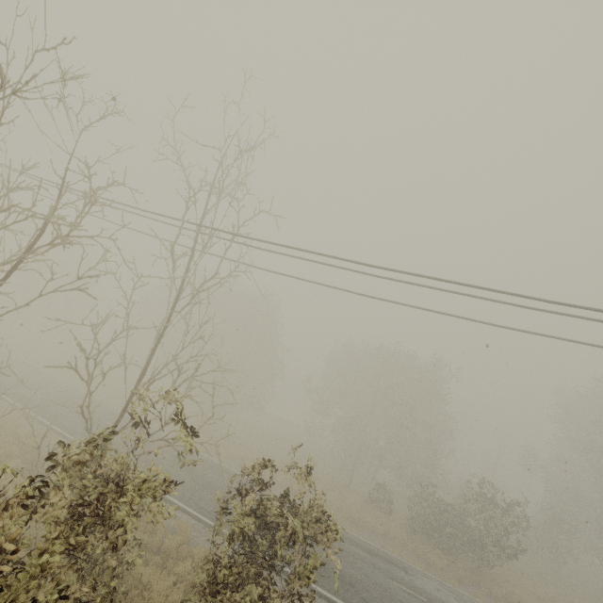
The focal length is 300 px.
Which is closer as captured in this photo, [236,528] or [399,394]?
[236,528]

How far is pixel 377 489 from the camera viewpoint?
82.8ft

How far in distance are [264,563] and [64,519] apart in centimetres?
449

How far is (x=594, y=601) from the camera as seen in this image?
2278 centimetres

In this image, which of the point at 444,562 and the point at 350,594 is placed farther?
the point at 444,562

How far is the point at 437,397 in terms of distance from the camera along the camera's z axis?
33.5m

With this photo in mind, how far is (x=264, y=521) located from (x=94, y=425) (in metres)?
16.8

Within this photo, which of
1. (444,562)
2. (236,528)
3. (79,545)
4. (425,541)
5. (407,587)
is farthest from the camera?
(425,541)

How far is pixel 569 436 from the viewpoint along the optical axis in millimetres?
30859

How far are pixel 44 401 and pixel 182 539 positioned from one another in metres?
14.8

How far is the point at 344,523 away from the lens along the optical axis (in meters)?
19.6

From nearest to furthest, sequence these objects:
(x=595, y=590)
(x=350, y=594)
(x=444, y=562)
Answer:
(x=350, y=594)
(x=444, y=562)
(x=595, y=590)

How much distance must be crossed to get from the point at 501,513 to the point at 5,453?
27109 millimetres

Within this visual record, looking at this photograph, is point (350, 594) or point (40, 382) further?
point (40, 382)

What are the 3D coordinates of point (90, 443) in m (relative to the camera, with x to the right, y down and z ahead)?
(-2.88, 1.94, 4.12)

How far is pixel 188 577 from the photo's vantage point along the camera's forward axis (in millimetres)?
9516

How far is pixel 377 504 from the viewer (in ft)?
80.1

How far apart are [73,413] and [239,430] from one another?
1776cm

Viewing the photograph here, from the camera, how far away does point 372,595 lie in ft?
41.1

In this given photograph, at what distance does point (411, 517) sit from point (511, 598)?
6.37 meters
